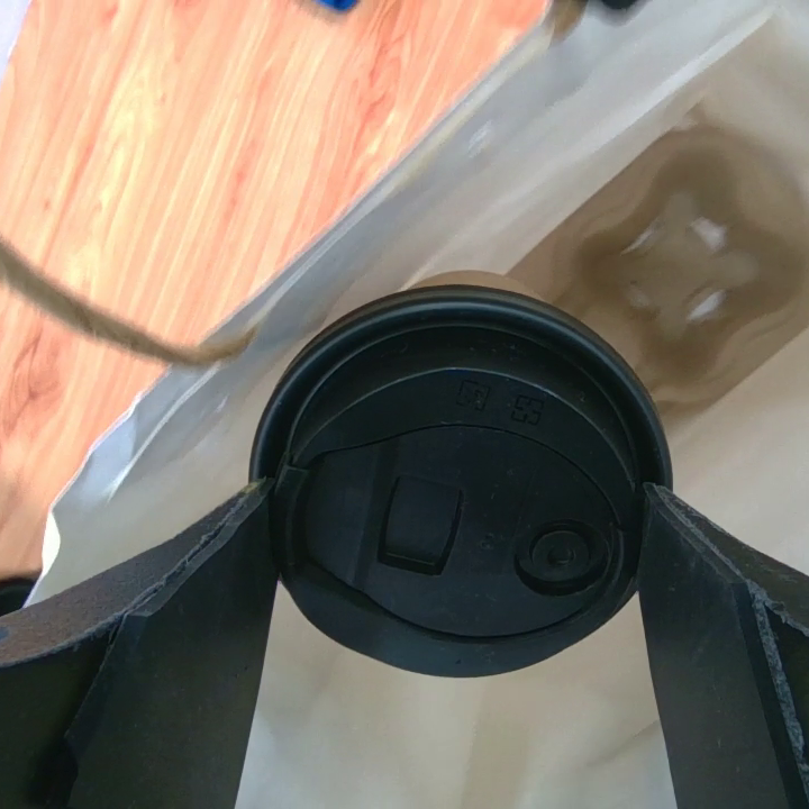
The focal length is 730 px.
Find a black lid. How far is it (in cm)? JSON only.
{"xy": [462, 451], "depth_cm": 13.4}
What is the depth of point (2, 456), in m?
0.539
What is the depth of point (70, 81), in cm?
54.7
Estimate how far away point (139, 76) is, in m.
0.523
